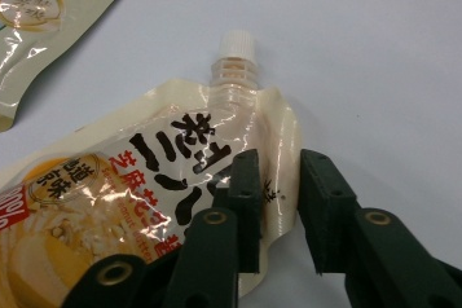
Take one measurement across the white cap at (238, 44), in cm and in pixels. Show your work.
True size: about 1.6 cm
Edges: (222, 42), (254, 47)
Size in pixels = sqrt((254 - 222)^2 + (47 - 42)^2) = 32 px
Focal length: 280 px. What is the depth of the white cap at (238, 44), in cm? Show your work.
Depth = focal length * true size / size in pixels = 280 * 1.6 / 32 = 14.0 cm
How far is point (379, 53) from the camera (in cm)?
14.9
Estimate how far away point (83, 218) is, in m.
0.10
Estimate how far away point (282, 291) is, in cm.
10.5
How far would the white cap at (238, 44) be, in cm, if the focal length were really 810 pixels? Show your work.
Depth = focal length * true size / size in pixels = 810 * 1.6 / 32 = 40.5 cm
